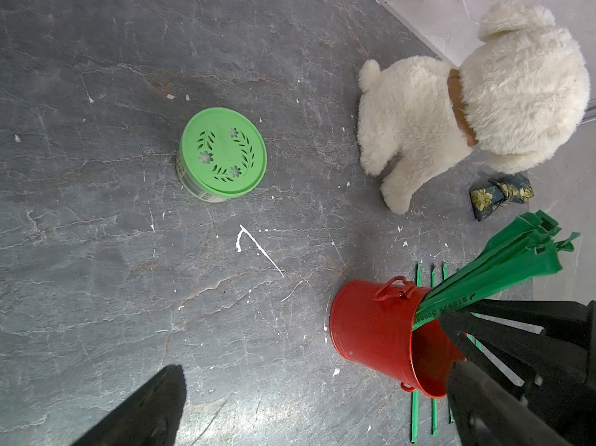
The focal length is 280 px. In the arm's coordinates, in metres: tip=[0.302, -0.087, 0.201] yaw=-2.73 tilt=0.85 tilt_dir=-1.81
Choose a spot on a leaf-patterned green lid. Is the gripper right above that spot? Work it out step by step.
Leaf-patterned green lid: pixel (222, 149)
Spot straight below the gripper: (198, 319)
Error right in the image ≈ -0.003 m
Error up in the image ≈ 0.128 m
Image right, in the arm's axes = (cos(yaw), sin(yaw)) = (cos(-2.73), sin(-2.73)) = (-0.916, -0.400)
Image up, in the arm's axes = (-sin(yaw), cos(yaw)) = (0.400, -0.916)
Move = error right × image right + error up × image up = -0.003 × (-0.916, -0.400) + 0.128 × (0.400, -0.916) = (0.054, -0.116) m
Goal = tip + move = (0.302, -0.087) + (0.054, -0.116) = (0.356, -0.203) m
Length of the move = √(0.054² + (-0.116)²) = 0.128 m
Lined up (within 0.02 m)? 0.128 ≥ 0.02, so no
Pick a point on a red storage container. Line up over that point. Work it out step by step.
Red storage container: pixel (368, 327)
Spot straight below the gripper: (198, 319)
Error right in the image ≈ 0.147 m
Error up in the image ≈ -0.012 m
Image right, in the arm's axes = (cos(yaw), sin(yaw)) = (cos(-2.73), sin(-2.73)) = (-0.916, -0.400)
Image up, in the arm's axes = (-sin(yaw), cos(yaw)) = (0.400, -0.916)
Move = error right × image right + error up × image up = 0.147 × (-0.916, -0.400) + (-0.012) × (0.400, -0.916) = (-0.139, -0.048) m
Goal = tip + move = (0.302, -0.087) + (-0.139, -0.048) = (0.163, -0.135) m
Length of the move = √((-0.139)² + (-0.048)²) = 0.147 m
Lined up to begin with (within 0.02 m)? 0.147 ≥ 0.02, so no
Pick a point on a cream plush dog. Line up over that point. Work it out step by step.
Cream plush dog: pixel (415, 118)
Spot straight below the gripper: (198, 319)
Error right in the image ≈ 0.202 m
Error up in the image ≈ 0.202 m
Image right, in the arm's axes = (cos(yaw), sin(yaw)) = (cos(-2.73), sin(-2.73)) = (-0.916, -0.400)
Image up, in the arm's axes = (-sin(yaw), cos(yaw)) = (0.400, -0.916)
Move = error right × image right + error up × image up = 0.202 × (-0.916, -0.400) + 0.202 × (0.400, -0.916) = (-0.104, -0.266) m
Goal = tip + move = (0.302, -0.087) + (-0.104, -0.266) = (0.198, -0.353) m
Length of the move = √((-0.104)² + (-0.266)²) = 0.286 m
Lined up to begin with (within 0.02 m)? 0.286 ≥ 0.02, so no
